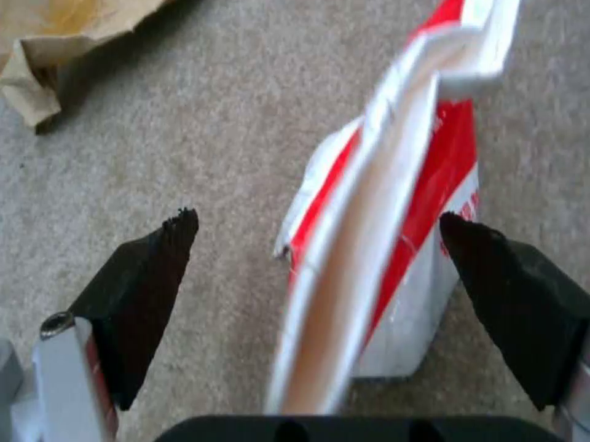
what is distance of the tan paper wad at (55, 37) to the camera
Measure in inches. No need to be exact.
around 8 in
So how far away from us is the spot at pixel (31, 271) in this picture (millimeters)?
around 182 mm
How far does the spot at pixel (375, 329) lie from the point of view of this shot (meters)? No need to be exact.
around 0.12 m
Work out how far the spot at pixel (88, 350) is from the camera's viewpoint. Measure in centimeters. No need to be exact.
around 6 cm
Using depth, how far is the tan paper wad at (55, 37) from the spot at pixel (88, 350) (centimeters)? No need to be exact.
around 20 cm
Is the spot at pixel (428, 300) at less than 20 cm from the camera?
yes
